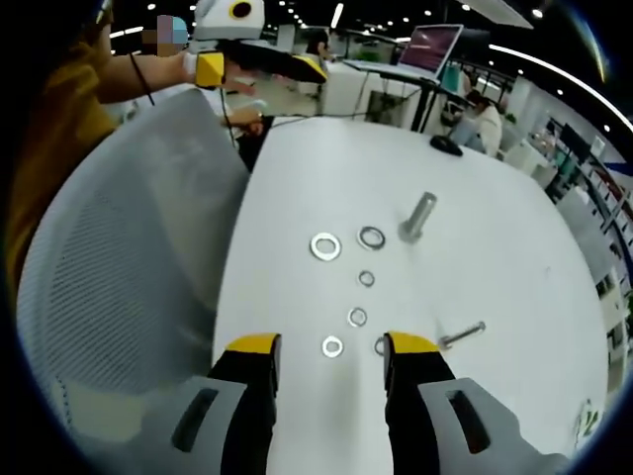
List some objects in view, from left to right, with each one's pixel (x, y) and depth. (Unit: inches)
1. silver metal washer: [327, 237]; 9.5 in
2. silver metal washer: [331, 346]; 6.6 in
3. silver metal washer: [357, 317]; 7.4 in
4. silver metal washer: [366, 278]; 8.4 in
5. silver metal washer: [369, 237]; 9.7 in
6. silver metal bolt: [409, 231]; 9.6 in
7. black computer mouse: [443, 143]; 17.8 in
8. silver metal bolt: [446, 342]; 6.7 in

